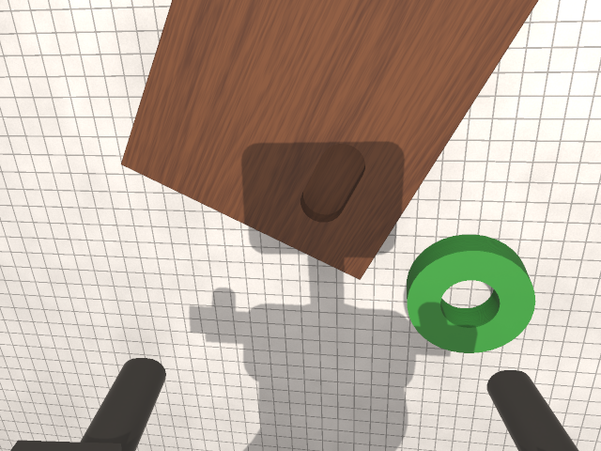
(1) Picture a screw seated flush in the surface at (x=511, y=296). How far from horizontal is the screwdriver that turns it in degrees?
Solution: approximately 90°
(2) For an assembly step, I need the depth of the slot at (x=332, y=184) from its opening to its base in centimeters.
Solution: approximately 1.0 centimetres
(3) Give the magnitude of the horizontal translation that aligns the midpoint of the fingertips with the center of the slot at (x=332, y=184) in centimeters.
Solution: approximately 1.2 centimetres
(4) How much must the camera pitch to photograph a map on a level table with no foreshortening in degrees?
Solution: approximately 28°
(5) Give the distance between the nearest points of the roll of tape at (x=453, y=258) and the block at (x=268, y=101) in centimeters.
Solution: approximately 2.6 centimetres
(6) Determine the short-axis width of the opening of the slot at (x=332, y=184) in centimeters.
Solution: approximately 2.3 centimetres
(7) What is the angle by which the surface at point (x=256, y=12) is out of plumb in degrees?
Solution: approximately 90°
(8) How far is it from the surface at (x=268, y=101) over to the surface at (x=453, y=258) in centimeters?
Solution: approximately 12.8 centimetres
